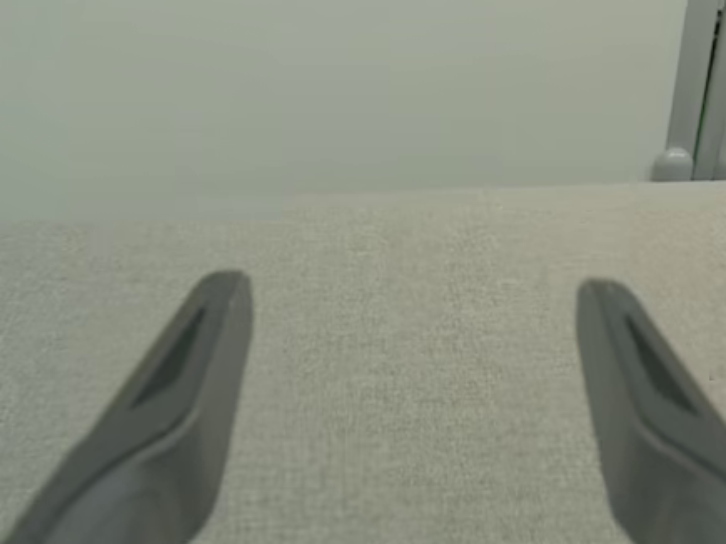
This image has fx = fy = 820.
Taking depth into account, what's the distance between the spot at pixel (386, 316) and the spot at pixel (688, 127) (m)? Estimated: 0.587 m.
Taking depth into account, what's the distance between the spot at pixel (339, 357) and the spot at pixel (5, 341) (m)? Estimated: 0.147 m.
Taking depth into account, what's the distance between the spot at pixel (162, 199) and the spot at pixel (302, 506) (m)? Estimated: 0.634 m.
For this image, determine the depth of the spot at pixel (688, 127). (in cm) Roughly 81.0 cm from the viewpoint.
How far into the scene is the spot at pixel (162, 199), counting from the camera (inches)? 33.4 in, roughly.
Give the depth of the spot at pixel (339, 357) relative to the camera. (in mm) 324 mm, roughly.
